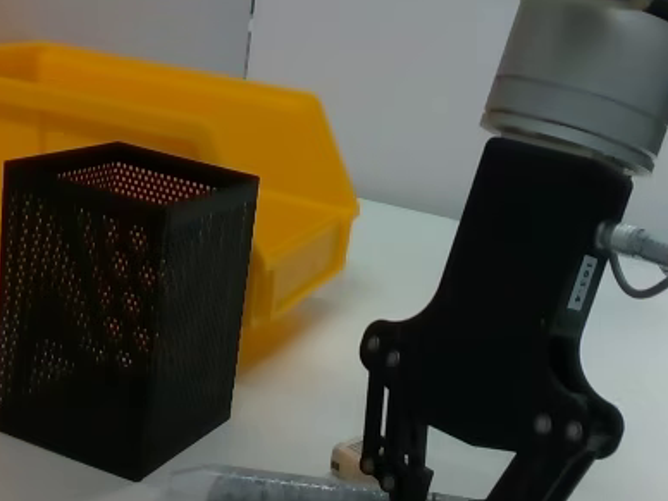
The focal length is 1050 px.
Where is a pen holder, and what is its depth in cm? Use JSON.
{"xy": [126, 240], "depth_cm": 37.3}
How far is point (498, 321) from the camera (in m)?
0.31
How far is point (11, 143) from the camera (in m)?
0.51
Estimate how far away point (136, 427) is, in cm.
39.2
